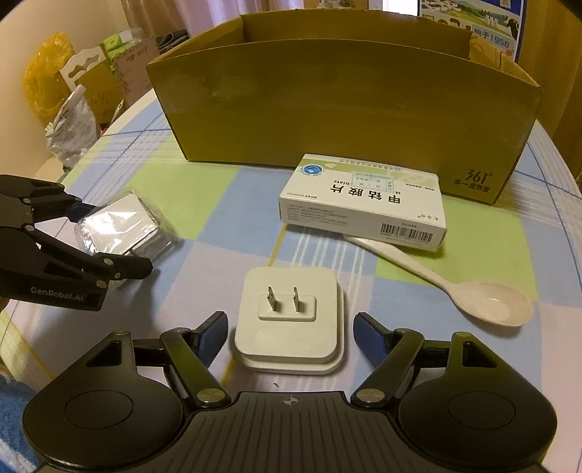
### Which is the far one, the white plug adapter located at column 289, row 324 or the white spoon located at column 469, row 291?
the white spoon

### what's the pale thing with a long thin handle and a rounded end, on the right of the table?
a white spoon

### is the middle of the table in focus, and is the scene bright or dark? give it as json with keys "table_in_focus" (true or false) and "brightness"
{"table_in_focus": true, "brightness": "bright"}

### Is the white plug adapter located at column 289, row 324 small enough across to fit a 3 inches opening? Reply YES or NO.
YES

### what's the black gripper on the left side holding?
something wrapped in clear plastic

